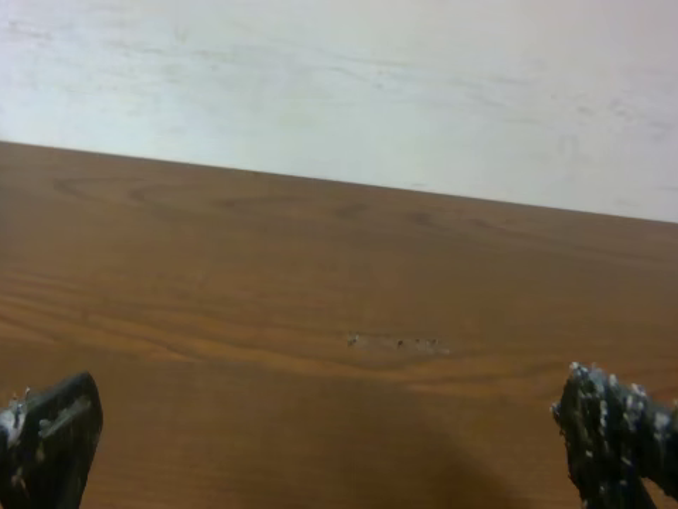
Query: Estimate how far from the lens the surface at (551, 86) is.
Result: 20.5 inches
Query: How much distance separates the camera from the surface at (643, 183)?
Result: 22.6 inches
Query: Which is nearer to us in this shot, the surface at (475, 27) or the surface at (89, 154)?
Result: The surface at (475, 27)
Query: How far off is the surface at (89, 154) from the surface at (551, 86)?
Result: 22.6 inches
Query: Length of the straight line joining the surface at (293, 239) and the surface at (3, 306)?
Result: 10.0 inches
Query: between the surface at (3, 306) and the surface at (293, 239) which is further from camera
Result: The surface at (293, 239)
Query: Work out how far the surface at (250, 294) is from the camera's viewpoint.
Result: 15.3 inches
